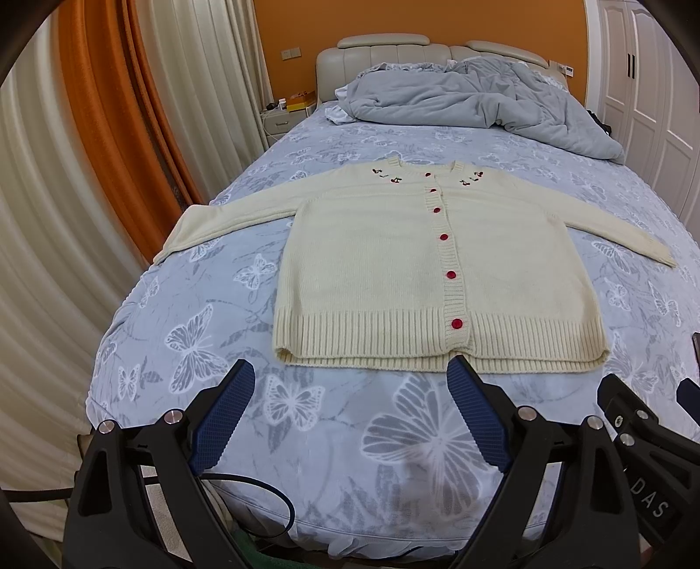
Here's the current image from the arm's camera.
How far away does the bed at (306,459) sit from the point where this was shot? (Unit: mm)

223 millimetres

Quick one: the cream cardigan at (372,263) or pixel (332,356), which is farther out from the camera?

the cream cardigan at (372,263)

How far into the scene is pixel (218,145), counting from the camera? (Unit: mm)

1341 millimetres

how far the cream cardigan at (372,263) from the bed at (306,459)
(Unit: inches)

10.5 inches

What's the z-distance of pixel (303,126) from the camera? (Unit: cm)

106.6 centimetres

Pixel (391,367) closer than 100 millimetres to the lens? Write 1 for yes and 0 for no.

0

